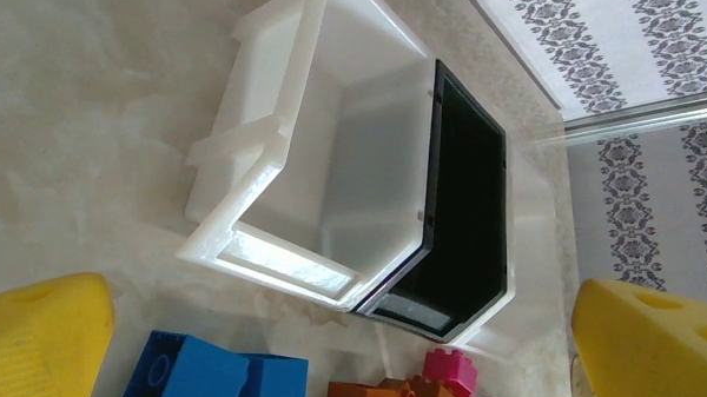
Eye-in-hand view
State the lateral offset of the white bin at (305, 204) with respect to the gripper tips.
0.024 m left.
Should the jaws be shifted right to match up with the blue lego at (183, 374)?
Nope.
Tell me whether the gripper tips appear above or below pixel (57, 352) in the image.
Above.
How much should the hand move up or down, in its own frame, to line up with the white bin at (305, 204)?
0.110 m down.
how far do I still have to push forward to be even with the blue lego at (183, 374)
0.062 m.
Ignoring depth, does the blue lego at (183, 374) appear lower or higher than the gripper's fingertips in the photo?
Lower.
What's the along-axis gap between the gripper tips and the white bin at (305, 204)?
0.191 m.
